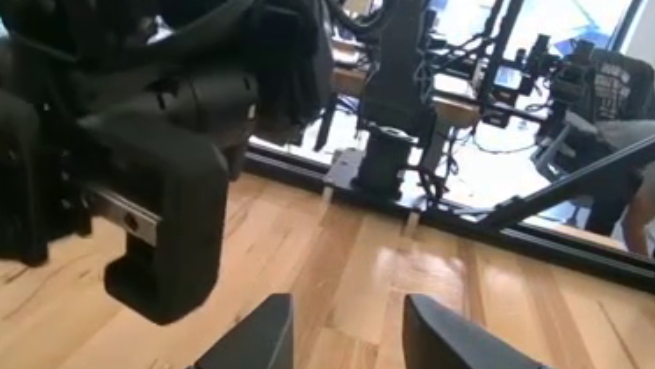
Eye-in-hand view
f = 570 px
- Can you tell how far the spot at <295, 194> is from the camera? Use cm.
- 67 cm
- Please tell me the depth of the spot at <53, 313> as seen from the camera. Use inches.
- 14 in
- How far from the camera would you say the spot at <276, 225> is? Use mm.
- 570 mm
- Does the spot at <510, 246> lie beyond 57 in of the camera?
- no
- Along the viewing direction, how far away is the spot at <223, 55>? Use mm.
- 212 mm
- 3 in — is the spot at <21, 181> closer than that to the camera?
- no
